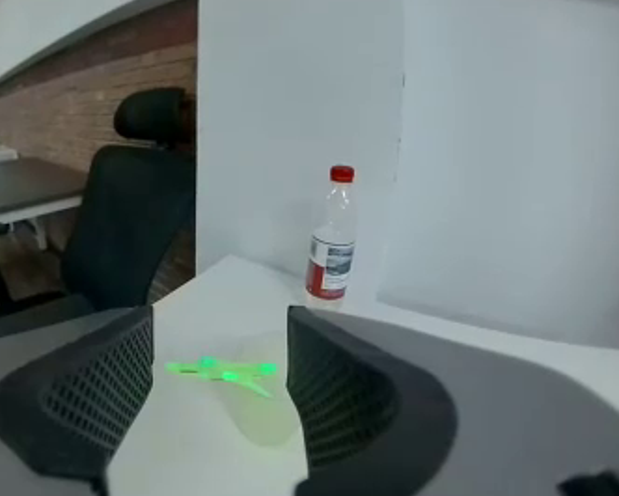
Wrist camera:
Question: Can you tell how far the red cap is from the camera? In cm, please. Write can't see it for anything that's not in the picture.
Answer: Roughly 36.0 cm

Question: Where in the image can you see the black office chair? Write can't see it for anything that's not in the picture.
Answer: (135, 191)

